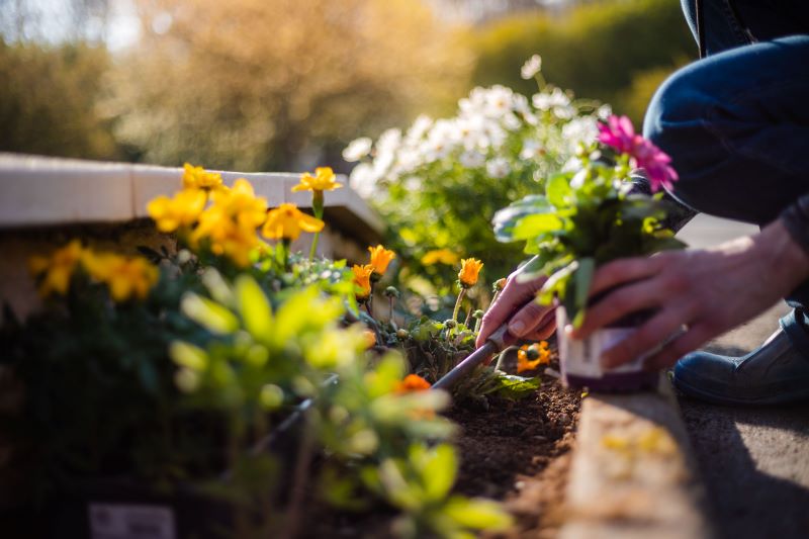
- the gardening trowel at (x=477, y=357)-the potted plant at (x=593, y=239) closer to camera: The potted plant.
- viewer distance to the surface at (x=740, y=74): 980 millimetres.
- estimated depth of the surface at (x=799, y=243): 826 millimetres.
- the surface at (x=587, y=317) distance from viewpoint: 840 millimetres.
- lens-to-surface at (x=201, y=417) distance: 779 millimetres.
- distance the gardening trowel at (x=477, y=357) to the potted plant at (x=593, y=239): 209 millimetres.
